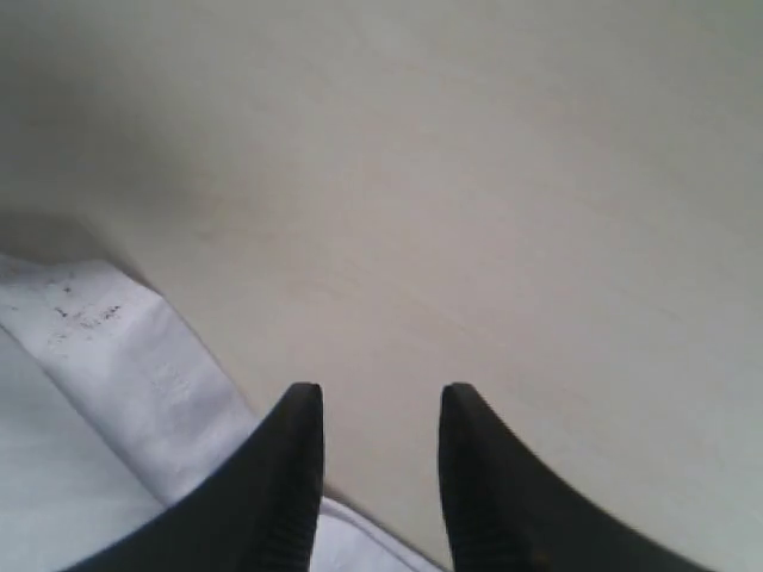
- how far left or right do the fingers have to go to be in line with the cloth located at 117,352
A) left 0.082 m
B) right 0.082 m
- A
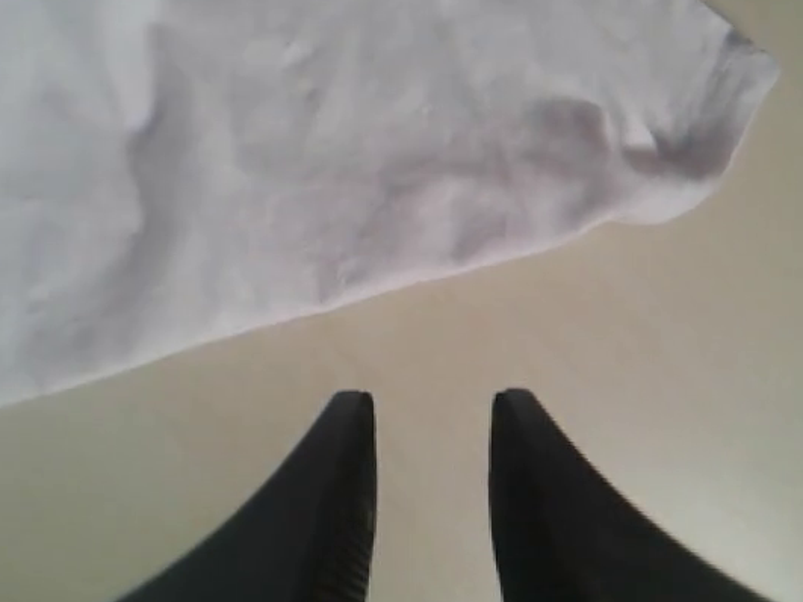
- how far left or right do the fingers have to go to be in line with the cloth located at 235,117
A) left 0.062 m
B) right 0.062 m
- A
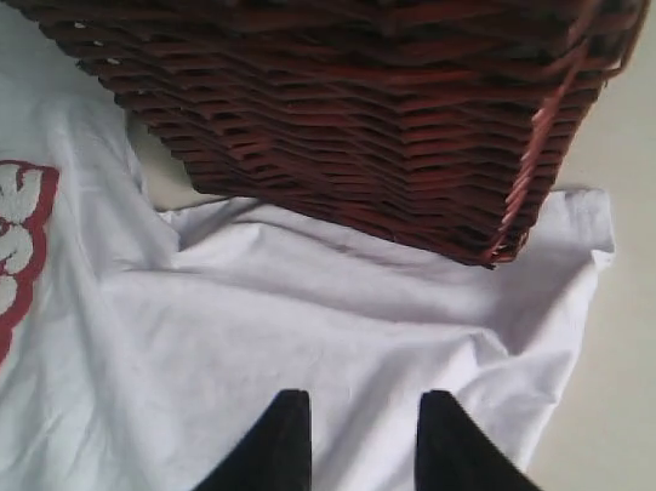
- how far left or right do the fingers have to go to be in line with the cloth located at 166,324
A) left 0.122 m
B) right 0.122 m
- A
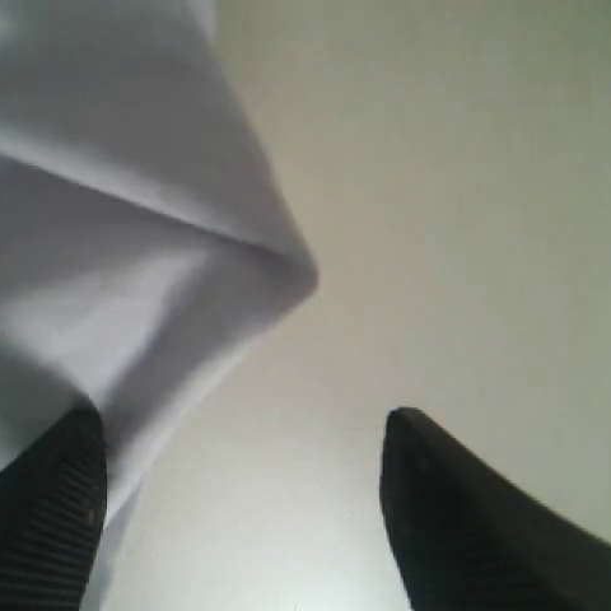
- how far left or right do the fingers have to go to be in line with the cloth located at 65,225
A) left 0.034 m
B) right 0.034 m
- A
